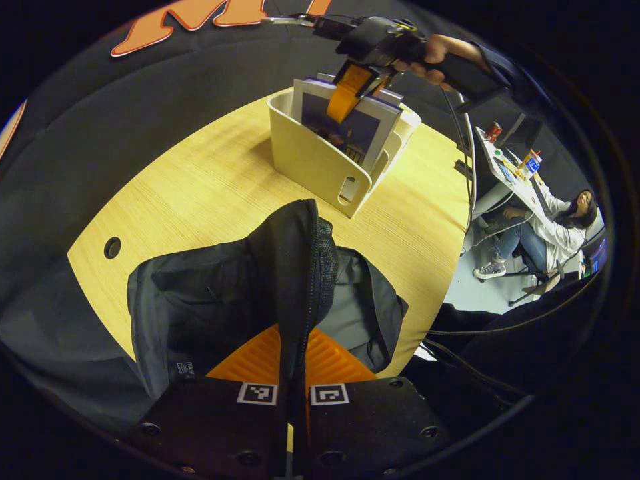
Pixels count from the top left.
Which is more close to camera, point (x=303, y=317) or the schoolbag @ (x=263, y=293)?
point (x=303, y=317)
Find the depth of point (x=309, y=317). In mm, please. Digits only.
110
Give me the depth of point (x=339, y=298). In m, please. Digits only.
0.331
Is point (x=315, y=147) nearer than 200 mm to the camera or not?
No.
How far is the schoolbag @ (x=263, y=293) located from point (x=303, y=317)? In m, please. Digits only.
0.215
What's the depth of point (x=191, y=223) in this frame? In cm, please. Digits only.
37.6
